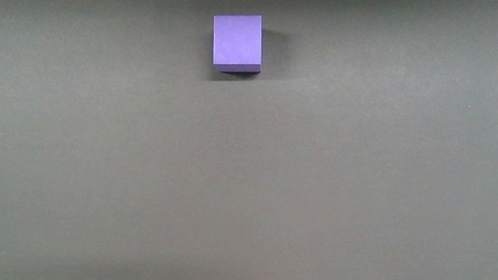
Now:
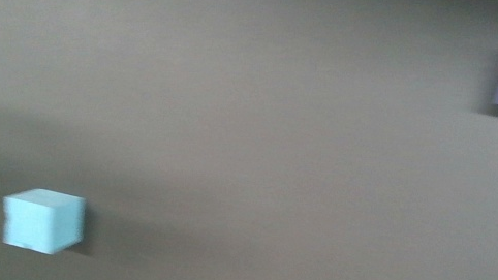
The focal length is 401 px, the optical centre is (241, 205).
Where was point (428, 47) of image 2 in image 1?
[154, 45]
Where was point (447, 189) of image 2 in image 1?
[201, 142]
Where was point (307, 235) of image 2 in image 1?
[115, 202]
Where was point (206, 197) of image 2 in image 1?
[33, 193]
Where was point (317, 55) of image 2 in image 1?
[82, 68]
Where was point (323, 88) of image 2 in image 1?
[93, 90]
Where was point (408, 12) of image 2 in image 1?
[134, 26]
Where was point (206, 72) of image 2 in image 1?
[8, 99]
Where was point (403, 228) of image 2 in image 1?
[180, 179]
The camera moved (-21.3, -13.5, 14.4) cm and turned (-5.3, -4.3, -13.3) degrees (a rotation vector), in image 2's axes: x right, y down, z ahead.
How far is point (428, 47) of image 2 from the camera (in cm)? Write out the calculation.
In image 1: (154, 45)
Lens distortion: small
Corrected for the turn = (154, 45) rotated by (5.3, 4.3, 13.3) degrees = (226, -11)
Disparity in x = 226 - 428 = -202 px
Pixels from centre = 226 - 241 = -15 px
Depth = (focal length × move right - pixels from centre × move ahead) / disparity = (401 × (-21.3) - (-15) × 14.4) / (-202) = (-8541.3 - (-216)) / (-202) = -8325.3 / (-202) = 41.2 cm
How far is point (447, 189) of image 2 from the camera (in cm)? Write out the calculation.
In image 1: (201, 142)
Lens distortion: small
Corrected for the turn = (201, 142) rotated by (5.3, 4.3, 13.3) degrees = (251, 100)
Disparity in x = 251 - 447 = -196 px
Pixels from centre = 251 - 241 = 10 px
Depth = (focal length × move right - pixels from centre × move ahead) / disparity = (401 × (-21.3) - 10 × 14.4) / (-196) = (-8541.3 - 144) / (-196) = -8685.3 / (-196) = 44.3 cm
